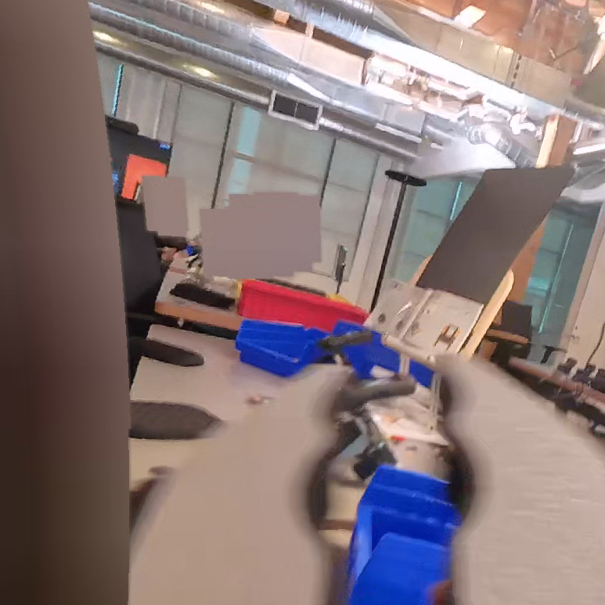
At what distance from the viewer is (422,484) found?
0.69 m

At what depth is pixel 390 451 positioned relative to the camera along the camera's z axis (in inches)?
33.96

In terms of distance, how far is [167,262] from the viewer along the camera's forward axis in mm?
2627

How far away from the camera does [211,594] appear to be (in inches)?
2.87

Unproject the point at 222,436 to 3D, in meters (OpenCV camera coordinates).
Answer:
(-0.013, 0.023, 0.104)

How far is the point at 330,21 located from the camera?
16.104 feet

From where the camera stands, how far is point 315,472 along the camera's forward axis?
9.3 cm

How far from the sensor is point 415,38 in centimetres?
495.1

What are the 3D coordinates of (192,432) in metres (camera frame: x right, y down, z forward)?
(-0.155, 0.201, 0.924)

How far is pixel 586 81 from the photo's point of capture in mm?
880

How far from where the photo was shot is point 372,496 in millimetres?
698
